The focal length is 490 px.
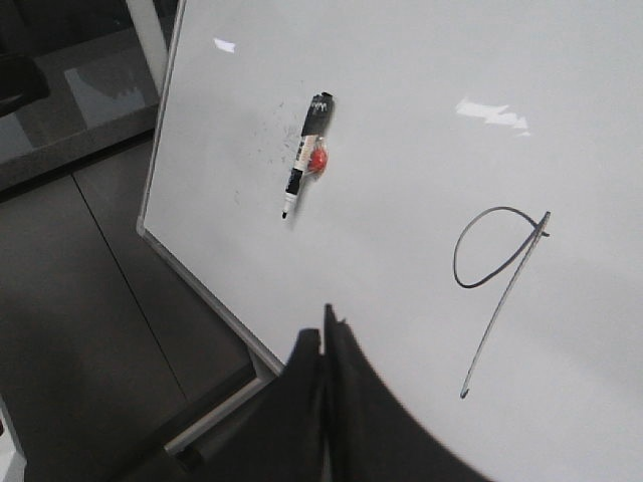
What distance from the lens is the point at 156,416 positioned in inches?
48.75

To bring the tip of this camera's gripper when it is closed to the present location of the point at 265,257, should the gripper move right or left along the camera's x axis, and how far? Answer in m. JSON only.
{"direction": "left", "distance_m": 0.069}

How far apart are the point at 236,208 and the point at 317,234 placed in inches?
6.45

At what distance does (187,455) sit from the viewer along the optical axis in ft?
4.30

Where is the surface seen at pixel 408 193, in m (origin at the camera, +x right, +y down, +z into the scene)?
(0.083, -0.033, 0.457)

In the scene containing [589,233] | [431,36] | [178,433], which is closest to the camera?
[589,233]

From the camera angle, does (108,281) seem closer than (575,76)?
No

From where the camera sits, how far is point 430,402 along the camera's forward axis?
0.44 meters

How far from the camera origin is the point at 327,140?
532mm

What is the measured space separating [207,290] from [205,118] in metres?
0.25

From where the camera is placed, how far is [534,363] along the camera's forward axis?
370 millimetres

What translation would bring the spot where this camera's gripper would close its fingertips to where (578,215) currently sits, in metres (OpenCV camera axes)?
(0.179, -0.042, 0.233)

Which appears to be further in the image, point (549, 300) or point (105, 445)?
point (105, 445)

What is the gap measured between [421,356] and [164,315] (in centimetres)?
80.2

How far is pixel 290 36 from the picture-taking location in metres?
0.56

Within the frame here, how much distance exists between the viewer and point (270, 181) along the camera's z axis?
0.61 meters

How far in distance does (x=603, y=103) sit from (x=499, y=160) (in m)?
0.08

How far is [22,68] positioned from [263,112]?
1.000 ft

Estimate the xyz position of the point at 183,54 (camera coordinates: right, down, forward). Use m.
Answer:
(-0.205, -0.265, 0.756)

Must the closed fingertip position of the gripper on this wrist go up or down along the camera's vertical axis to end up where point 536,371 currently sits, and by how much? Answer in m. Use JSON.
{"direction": "down", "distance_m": 0.073}

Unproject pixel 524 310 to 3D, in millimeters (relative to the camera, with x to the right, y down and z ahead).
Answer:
(157, 62, 377)

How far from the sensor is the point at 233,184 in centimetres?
66.7

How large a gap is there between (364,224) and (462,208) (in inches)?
4.35

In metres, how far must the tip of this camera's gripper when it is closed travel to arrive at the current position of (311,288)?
0.44

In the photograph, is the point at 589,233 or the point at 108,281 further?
the point at 108,281

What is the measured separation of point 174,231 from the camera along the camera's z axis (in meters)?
0.80

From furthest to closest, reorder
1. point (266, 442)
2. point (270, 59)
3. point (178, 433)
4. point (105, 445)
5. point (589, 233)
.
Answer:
point (178, 433)
point (105, 445)
point (270, 59)
point (589, 233)
point (266, 442)
